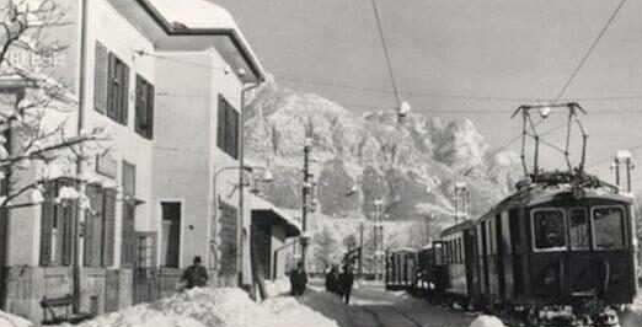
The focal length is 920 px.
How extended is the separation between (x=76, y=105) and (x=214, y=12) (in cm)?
1144

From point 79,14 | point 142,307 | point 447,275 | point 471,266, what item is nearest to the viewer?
point 142,307

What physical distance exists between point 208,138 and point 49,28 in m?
9.38

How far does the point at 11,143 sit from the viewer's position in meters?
18.2

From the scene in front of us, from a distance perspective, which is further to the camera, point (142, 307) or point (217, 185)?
point (217, 185)

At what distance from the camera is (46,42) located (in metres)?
21.5

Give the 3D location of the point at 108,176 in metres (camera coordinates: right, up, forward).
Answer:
(-5.50, -0.33, 23.72)

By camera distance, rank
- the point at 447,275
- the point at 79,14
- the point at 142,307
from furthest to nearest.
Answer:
1. the point at 447,275
2. the point at 79,14
3. the point at 142,307

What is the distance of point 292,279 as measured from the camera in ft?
110

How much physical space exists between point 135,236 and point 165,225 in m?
2.75

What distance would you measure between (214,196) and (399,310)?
899cm

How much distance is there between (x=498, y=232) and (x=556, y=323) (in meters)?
3.30

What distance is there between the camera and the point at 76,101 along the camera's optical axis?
65.8 feet

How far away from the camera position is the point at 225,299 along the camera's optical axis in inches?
815

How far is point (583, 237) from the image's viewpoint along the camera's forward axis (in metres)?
18.7

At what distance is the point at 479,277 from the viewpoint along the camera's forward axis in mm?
25146

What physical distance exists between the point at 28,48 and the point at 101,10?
27.3ft

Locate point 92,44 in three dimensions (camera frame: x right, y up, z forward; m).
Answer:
(-5.53, 2.87, 22.17)

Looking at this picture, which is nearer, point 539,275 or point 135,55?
point 539,275

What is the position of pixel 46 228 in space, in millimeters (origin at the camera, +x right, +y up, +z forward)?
(-5896, -1385, 19603)

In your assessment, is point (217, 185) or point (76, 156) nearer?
point (76, 156)

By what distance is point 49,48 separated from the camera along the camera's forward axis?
16.9m

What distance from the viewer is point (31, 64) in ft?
63.8
